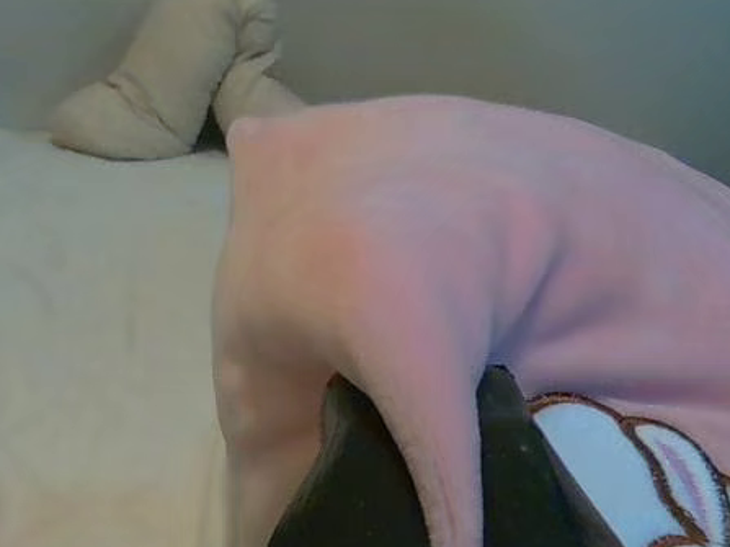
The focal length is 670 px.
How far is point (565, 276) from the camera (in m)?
0.120
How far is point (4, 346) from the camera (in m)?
0.547
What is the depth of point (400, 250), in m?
0.087
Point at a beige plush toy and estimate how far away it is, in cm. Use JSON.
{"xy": [204, 48], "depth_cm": 113.0}
